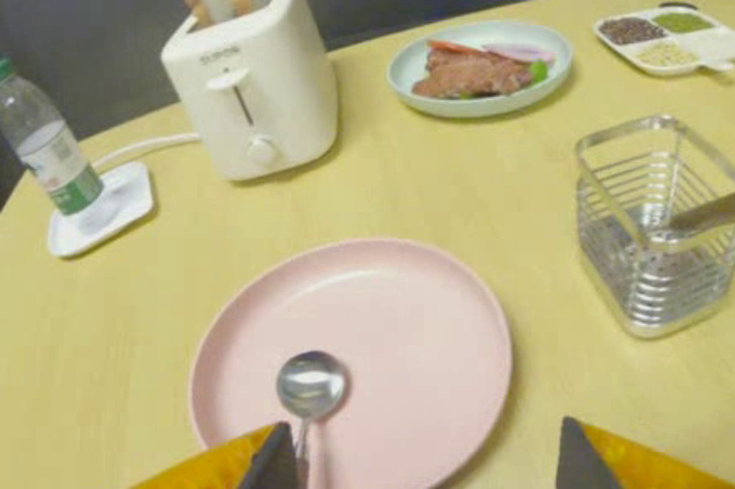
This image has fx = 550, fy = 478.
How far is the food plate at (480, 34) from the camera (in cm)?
62.8
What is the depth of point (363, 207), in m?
0.464
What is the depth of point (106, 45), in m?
0.728
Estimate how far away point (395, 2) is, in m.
0.787
